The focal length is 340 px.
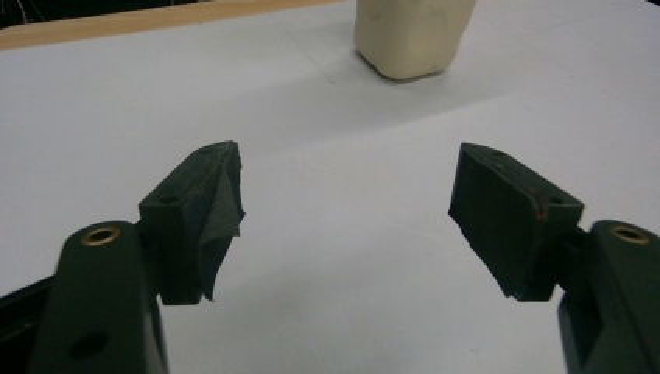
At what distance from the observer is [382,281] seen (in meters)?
0.187

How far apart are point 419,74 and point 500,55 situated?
0.393 feet

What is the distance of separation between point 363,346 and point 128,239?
0.427ft

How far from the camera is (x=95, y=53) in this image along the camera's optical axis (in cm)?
30.9

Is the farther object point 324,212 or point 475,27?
point 475,27

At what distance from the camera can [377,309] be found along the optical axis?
0.581 ft

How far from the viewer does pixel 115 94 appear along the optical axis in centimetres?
27.4

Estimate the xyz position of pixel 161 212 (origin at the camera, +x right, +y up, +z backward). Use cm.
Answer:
(-3.7, -0.6, -7.3)

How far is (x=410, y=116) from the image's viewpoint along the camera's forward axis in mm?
284

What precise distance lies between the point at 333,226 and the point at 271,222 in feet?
0.125

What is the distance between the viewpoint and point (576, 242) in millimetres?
76

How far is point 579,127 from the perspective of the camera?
29.1 cm

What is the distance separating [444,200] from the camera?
0.228m

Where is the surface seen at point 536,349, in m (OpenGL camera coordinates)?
(0.104, -0.082, -0.169)

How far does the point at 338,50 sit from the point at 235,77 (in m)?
0.110

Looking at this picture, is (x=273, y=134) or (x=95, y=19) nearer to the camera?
(x=273, y=134)

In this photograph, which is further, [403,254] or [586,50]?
[586,50]

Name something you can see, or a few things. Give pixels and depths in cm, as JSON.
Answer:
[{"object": "cup", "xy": [413, 35], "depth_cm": 27.2}]
